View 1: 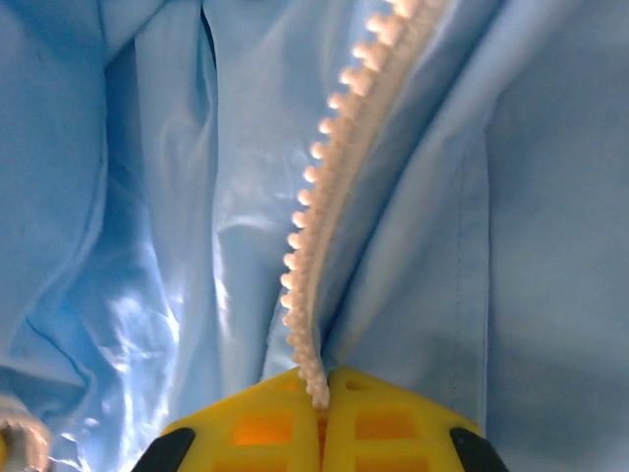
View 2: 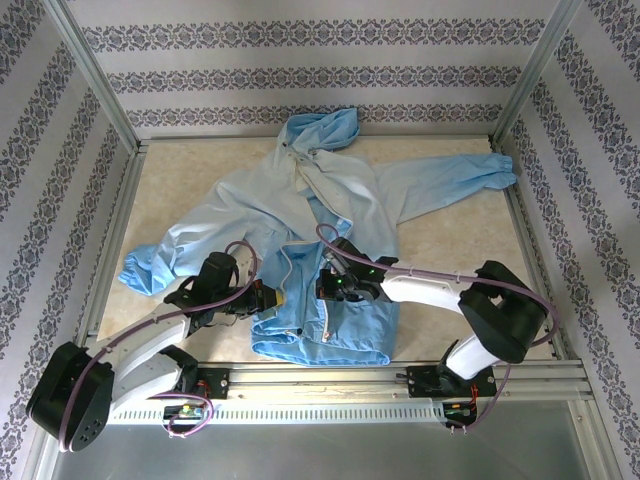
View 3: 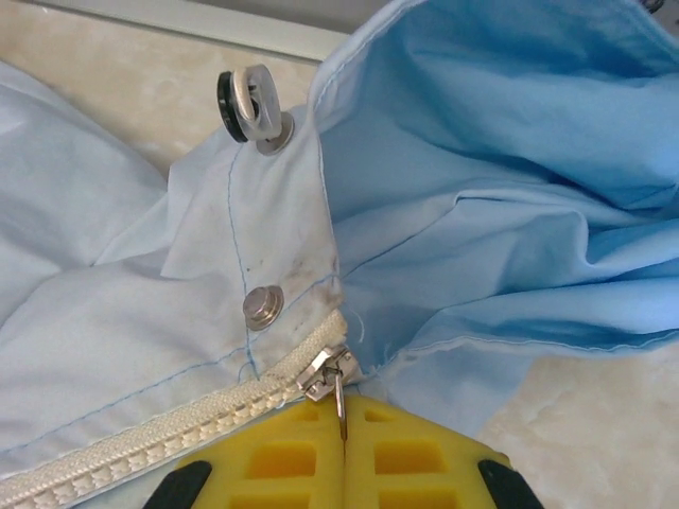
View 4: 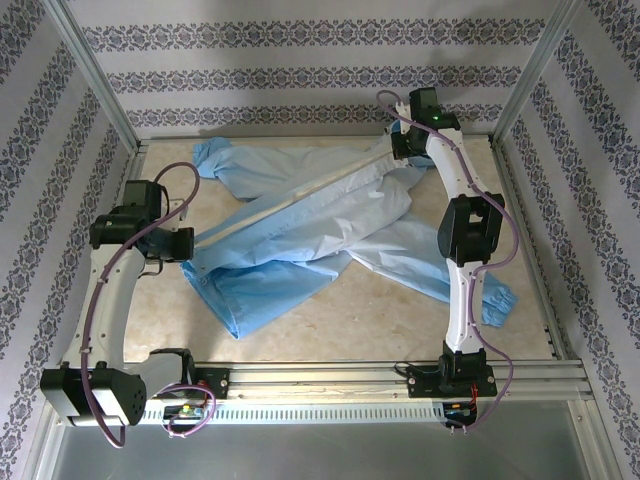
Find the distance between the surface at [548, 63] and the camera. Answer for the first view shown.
7.7 centimeters.
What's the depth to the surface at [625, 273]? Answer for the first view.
7.6 centimeters.
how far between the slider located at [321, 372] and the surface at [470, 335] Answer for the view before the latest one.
12.2 centimeters.
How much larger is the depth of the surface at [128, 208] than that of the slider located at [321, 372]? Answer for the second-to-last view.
13.4 centimeters.
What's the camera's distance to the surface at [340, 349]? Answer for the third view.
8.9 centimeters.
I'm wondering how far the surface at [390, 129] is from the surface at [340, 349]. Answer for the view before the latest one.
14.9 centimeters.
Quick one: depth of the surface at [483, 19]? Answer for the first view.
7.5 centimeters.
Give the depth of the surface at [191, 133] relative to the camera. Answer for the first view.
11.4 centimeters.
